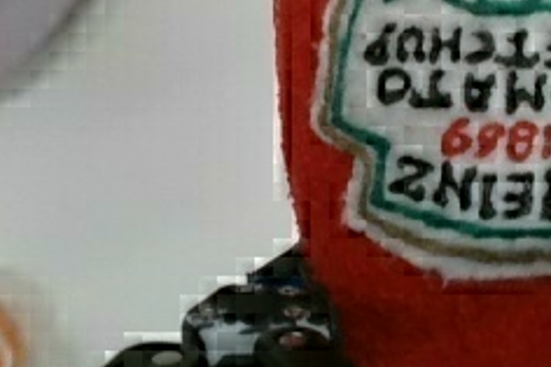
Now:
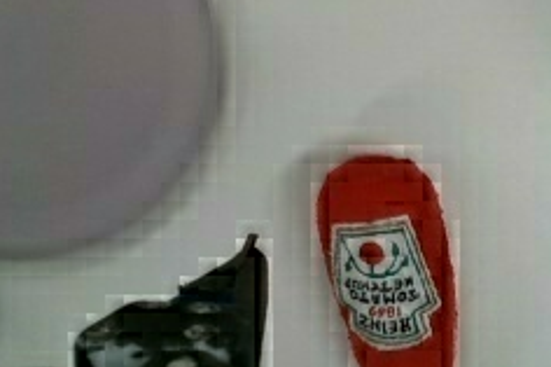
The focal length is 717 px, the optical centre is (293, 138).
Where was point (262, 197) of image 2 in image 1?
hidden
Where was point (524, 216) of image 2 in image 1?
out of view
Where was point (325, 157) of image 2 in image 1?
hidden
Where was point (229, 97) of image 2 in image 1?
hidden
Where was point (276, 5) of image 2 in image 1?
hidden
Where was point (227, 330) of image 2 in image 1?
on the gripper
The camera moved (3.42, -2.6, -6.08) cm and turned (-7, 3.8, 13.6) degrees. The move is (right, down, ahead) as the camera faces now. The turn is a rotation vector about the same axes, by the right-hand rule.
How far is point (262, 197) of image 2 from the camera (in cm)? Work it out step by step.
In image 1: hidden, so can't triangulate
Estimated depth ≈ 42.6 cm
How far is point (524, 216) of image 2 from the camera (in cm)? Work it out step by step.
In image 1: out of view, so can't triangulate
Estimated depth ≈ 42.8 cm
